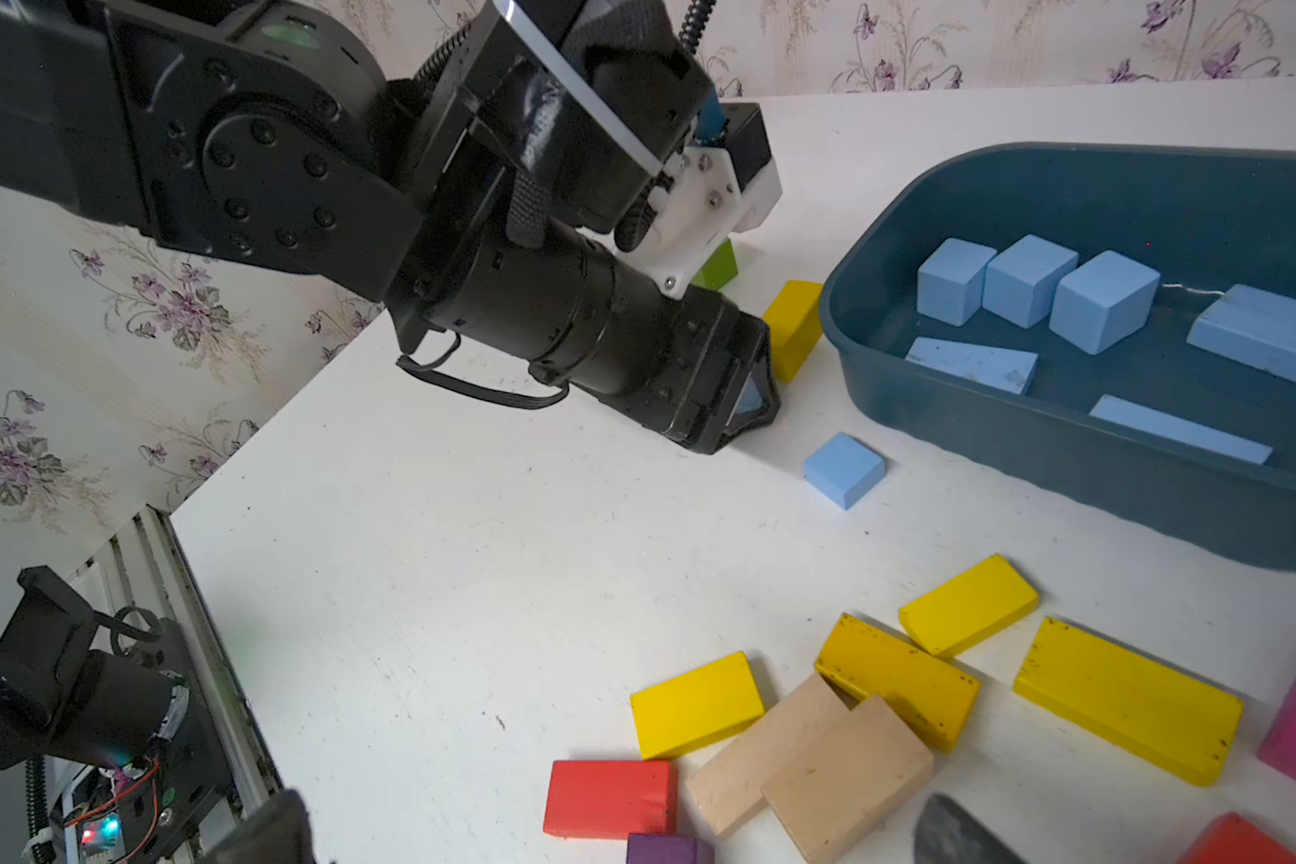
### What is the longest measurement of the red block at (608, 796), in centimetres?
6

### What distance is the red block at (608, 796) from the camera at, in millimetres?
261

